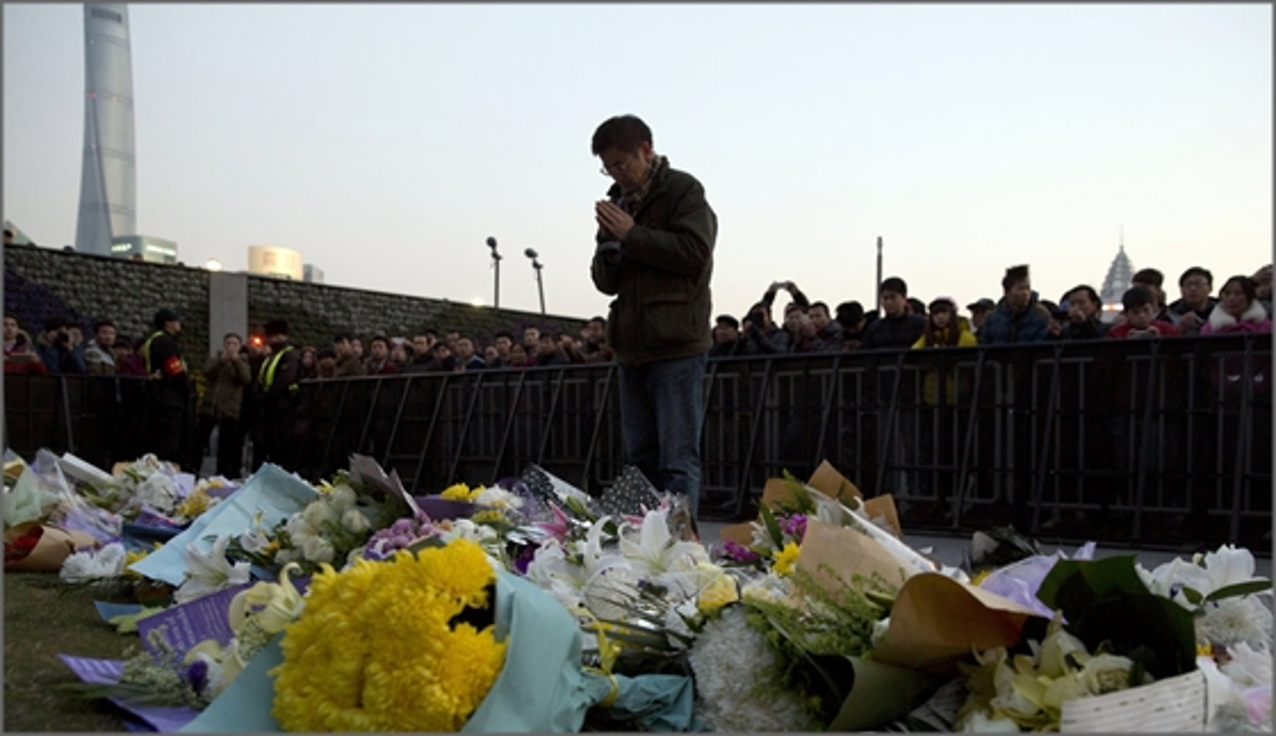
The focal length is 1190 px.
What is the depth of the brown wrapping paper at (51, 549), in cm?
460.2
